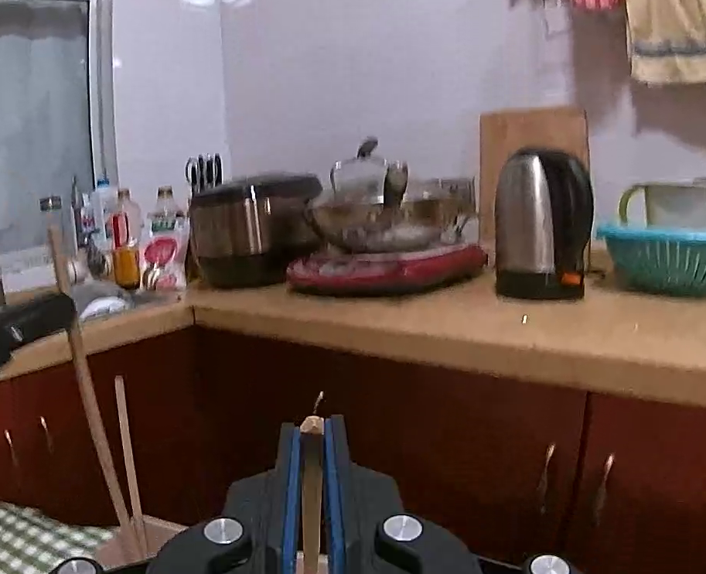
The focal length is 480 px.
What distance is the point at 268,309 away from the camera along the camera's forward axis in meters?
0.773

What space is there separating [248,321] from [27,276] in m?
0.765

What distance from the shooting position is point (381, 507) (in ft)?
0.271

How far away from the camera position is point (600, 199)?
2.920 ft

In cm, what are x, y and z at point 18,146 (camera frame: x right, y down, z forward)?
(-102.8, -46.4, 117.1)

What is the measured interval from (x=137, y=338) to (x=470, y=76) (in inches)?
36.06

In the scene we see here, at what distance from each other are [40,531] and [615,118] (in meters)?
1.201

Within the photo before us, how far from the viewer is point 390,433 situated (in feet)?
2.055

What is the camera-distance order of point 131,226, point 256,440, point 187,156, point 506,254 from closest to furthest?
point 506,254 → point 256,440 → point 131,226 → point 187,156

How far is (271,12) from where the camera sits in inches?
53.49

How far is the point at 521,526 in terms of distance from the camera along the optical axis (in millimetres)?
516

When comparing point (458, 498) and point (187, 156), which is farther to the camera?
point (187, 156)

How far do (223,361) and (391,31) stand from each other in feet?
3.022

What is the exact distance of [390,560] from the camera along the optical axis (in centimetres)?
6.9

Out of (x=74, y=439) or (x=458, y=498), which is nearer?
(x=458, y=498)

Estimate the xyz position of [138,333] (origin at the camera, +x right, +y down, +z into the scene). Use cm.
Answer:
(-37.9, 7.9, 78.1)

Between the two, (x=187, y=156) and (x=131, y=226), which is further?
(x=187, y=156)

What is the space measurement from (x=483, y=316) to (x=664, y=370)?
0.266m

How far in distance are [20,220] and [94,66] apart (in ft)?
1.850

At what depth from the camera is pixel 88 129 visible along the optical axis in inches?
53.26

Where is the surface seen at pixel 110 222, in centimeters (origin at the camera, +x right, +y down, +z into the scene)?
(-62.9, -17.9, 112.5)

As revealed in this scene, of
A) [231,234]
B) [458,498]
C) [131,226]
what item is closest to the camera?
[458,498]

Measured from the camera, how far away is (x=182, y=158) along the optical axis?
145.1cm
